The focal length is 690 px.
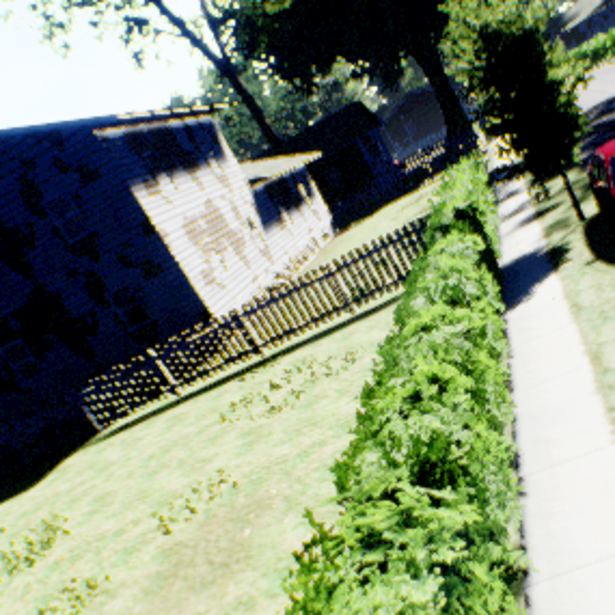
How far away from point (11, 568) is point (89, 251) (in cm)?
1366

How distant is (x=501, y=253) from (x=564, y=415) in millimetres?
9815

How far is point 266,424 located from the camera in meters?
14.7

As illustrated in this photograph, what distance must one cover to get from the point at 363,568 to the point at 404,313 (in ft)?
17.6

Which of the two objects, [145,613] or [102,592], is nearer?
[145,613]

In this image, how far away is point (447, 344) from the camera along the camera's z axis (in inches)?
295

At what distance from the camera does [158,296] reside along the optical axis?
85.7 ft

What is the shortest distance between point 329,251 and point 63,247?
15.1 m

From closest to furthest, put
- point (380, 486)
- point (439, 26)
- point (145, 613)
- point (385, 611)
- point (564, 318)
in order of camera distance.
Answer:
point (385, 611), point (380, 486), point (145, 613), point (564, 318), point (439, 26)

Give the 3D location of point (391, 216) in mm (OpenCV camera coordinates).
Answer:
(4766, -4745, 38073)

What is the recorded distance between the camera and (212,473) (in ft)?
44.5

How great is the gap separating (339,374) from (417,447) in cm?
1001

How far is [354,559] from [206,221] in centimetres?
2517

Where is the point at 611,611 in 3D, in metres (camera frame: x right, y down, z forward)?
(2.33, 2.34, 4.75)

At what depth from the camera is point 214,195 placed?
1208 inches

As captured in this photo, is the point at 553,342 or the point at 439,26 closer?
the point at 553,342

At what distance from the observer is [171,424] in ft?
63.6

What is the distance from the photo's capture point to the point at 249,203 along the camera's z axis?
110 feet

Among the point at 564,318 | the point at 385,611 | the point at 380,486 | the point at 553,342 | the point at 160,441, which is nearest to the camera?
the point at 385,611

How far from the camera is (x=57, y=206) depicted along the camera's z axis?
30114 millimetres

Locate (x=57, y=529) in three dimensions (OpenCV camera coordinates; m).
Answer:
(-5.16, 4.80, 15.44)

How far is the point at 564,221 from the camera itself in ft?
55.4
